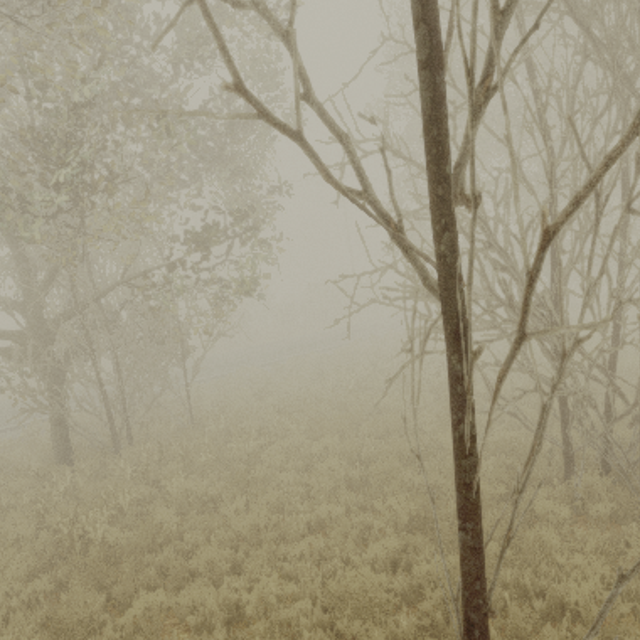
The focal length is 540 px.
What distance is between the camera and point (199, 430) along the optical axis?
1358 centimetres

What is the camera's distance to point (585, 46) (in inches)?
257

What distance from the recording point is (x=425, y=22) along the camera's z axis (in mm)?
2733

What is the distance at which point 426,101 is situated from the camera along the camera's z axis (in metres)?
2.80

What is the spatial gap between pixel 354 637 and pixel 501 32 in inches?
201

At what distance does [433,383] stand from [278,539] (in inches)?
328

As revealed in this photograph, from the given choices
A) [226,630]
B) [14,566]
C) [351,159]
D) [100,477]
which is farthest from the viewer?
[100,477]

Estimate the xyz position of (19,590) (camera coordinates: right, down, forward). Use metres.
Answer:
(-3.80, 3.44, 6.55)

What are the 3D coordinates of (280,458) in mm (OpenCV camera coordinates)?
(-737, 2670, 9966)

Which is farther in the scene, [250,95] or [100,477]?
[100,477]

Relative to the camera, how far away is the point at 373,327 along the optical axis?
3258 cm

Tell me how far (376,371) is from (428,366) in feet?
5.55

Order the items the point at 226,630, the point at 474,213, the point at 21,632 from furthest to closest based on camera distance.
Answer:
the point at 21,632 → the point at 226,630 → the point at 474,213

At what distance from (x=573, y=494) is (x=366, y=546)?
118 inches

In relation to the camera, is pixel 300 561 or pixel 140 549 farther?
pixel 140 549

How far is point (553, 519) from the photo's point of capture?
6381mm

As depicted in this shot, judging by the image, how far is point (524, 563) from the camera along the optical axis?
5734mm

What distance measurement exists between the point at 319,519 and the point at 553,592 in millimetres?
3639

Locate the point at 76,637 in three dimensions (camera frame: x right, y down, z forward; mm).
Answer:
(-2635, 3453, 5523)

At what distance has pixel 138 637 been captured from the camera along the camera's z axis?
16.6ft

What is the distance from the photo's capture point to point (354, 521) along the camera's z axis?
7095 millimetres

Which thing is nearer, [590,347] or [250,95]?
[250,95]

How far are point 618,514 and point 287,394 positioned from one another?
1145cm
